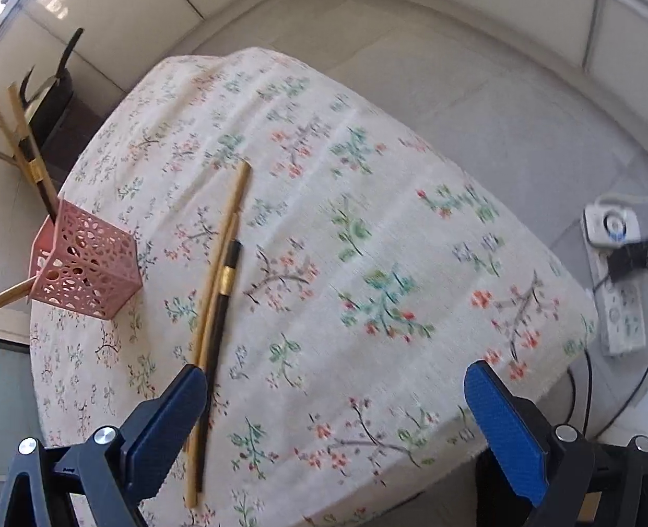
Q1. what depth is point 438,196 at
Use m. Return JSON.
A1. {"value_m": 0.188}

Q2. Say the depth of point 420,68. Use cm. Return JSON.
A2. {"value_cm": 55.7}

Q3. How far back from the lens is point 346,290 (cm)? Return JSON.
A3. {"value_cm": 19.5}

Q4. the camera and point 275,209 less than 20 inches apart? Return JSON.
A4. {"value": true}

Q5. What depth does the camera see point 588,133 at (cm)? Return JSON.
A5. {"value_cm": 39.0}

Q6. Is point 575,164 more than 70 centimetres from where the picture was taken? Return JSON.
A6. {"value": false}

